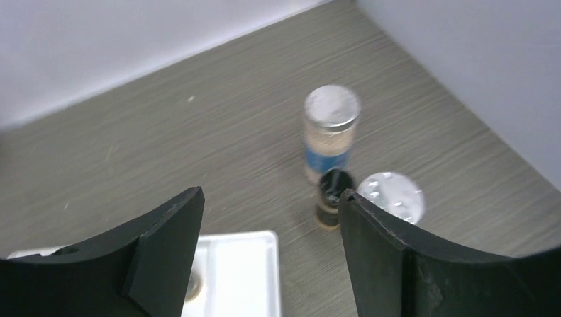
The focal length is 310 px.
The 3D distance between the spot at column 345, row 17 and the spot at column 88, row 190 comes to 574 mm.
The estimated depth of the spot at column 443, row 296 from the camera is 59 mm.
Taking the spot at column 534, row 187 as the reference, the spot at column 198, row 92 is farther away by 132 mm.
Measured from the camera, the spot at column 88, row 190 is 469 mm away.
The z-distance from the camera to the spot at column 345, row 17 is 630 mm.
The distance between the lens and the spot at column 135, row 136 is 515 mm.
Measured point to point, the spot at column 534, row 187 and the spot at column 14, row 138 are 833 mm apart.
